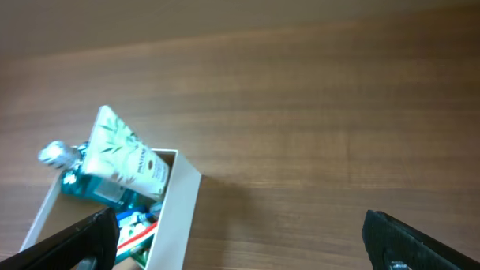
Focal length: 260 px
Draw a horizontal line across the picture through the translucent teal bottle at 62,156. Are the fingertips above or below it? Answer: below
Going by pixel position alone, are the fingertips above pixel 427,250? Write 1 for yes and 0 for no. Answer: 1
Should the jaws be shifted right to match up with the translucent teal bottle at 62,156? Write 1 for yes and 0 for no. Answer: 0
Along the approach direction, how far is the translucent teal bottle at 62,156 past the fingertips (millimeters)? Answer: 190 millimeters
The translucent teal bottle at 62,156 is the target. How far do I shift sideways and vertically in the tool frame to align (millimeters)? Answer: 223 millimeters left; 88 millimeters down
